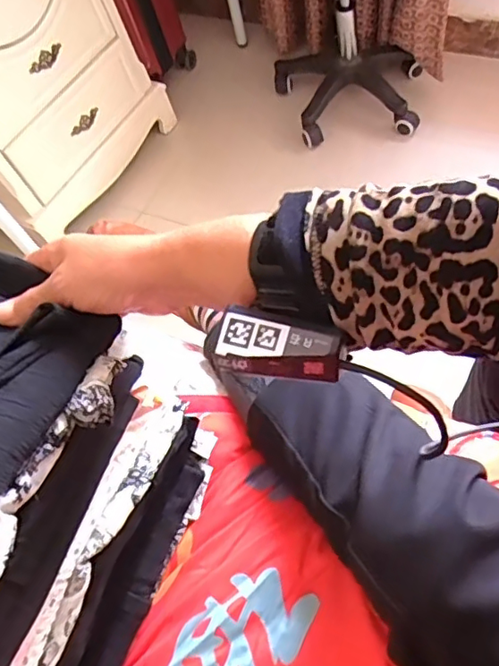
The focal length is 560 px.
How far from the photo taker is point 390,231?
27.0cm

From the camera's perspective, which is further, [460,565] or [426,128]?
[426,128]

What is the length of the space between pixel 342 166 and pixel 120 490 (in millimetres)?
1180

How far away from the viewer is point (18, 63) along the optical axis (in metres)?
1.122

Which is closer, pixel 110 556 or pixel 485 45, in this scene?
pixel 110 556

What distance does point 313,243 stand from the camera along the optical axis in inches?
11.41

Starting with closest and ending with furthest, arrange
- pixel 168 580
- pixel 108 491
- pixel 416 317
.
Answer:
pixel 416 317 → pixel 108 491 → pixel 168 580

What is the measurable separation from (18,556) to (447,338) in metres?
0.280

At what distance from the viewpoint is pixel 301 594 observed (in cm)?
45.8

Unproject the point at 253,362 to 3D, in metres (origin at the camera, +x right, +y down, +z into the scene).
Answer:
(0.003, 0.016, 0.306)

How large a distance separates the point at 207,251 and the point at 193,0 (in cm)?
162.7

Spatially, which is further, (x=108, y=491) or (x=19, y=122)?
(x=19, y=122)

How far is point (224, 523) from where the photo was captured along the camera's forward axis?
1.664 feet

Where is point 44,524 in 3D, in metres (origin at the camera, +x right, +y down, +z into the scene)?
(-0.125, 0.117, 0.365)

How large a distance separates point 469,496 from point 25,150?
3.762 feet

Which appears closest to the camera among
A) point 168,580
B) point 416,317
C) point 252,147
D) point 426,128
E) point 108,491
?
point 416,317

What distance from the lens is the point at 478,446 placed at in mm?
508

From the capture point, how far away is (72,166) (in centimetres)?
131.5

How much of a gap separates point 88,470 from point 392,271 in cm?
24.4

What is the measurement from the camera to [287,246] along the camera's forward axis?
11.47 inches

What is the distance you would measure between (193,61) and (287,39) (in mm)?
288

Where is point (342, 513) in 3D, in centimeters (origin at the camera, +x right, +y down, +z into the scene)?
(7.0, 13.4, 41.8)

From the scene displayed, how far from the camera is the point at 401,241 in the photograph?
0.879ft
